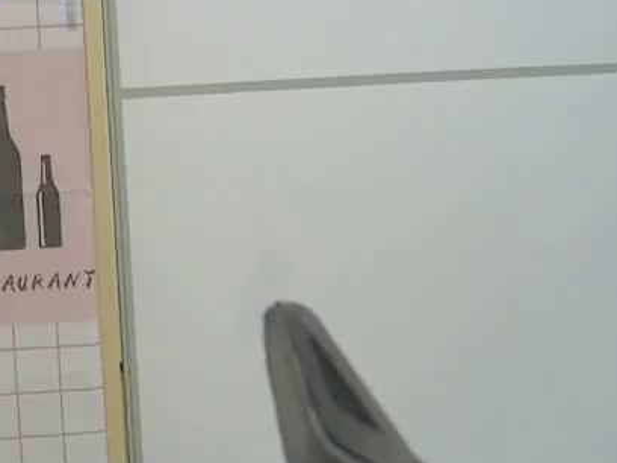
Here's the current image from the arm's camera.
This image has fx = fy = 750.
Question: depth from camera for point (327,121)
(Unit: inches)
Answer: 41.7 in.

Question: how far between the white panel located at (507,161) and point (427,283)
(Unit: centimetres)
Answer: 19.7 cm.

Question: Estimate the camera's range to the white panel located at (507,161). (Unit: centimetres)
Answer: 113.2 cm.

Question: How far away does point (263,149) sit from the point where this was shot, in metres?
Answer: 1.038 m.

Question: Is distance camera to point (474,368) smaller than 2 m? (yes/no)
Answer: Yes.

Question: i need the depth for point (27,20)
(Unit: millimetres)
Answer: 786 mm.

